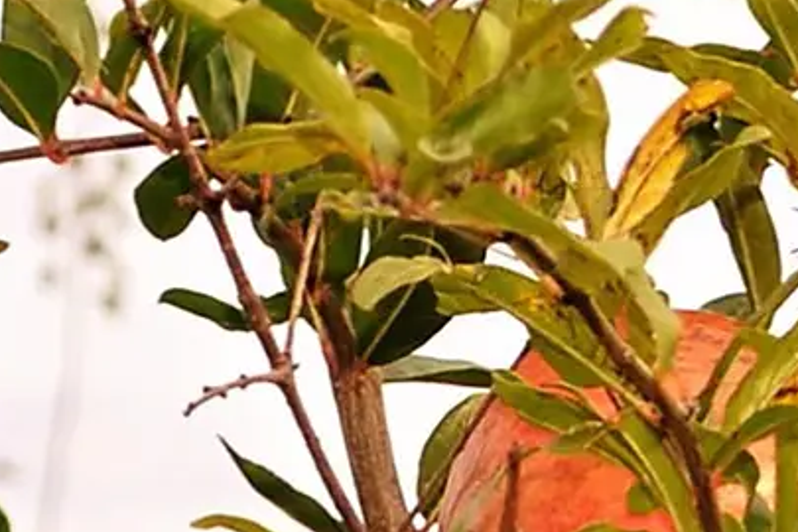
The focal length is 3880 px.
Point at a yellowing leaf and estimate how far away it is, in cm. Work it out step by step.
Position in the image: (663, 156)
Opposite edges: (611, 237), (710, 79)
Size in the image = sqrt((710 - 611)^2 + (237 - 79)^2) = 186 px
Real size ≈ 3.0 cm
Distance from the camera = focal length * real size / size in the image = 3880 * 3.0 / 186 = 62.6 cm
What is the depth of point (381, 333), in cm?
63.5
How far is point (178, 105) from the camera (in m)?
0.619
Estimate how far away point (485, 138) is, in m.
0.500
